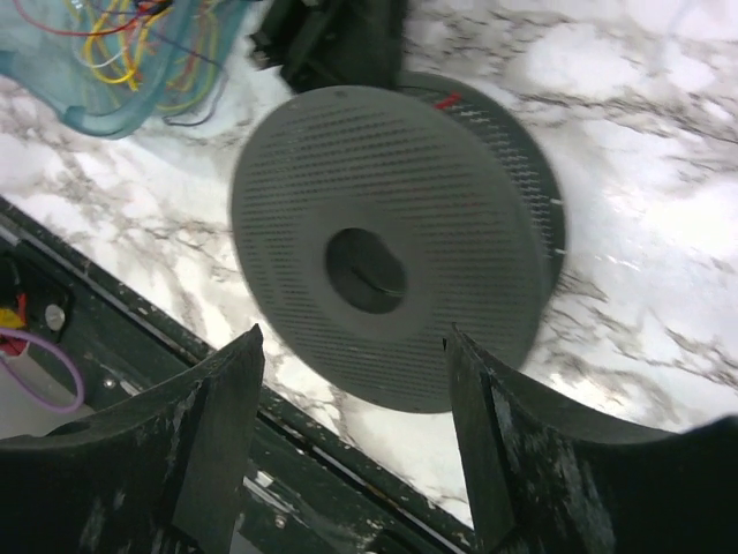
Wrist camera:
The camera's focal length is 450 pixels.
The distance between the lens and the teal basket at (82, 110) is 35cm.
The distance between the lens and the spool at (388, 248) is 25cm.
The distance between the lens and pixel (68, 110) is 35cm.
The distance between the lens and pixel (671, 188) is 28cm.
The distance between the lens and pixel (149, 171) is 44cm.
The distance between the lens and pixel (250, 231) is 29cm.
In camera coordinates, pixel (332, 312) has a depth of 29cm.
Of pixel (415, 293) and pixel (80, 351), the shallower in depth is pixel (415, 293).
